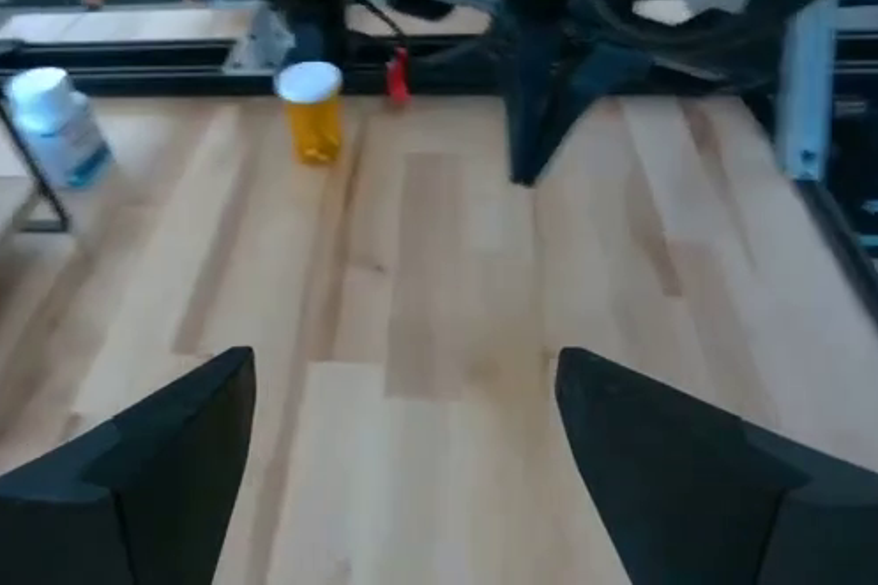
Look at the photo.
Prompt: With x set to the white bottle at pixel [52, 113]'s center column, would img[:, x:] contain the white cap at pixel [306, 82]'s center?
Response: yes

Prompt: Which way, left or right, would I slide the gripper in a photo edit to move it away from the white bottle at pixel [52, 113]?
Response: right

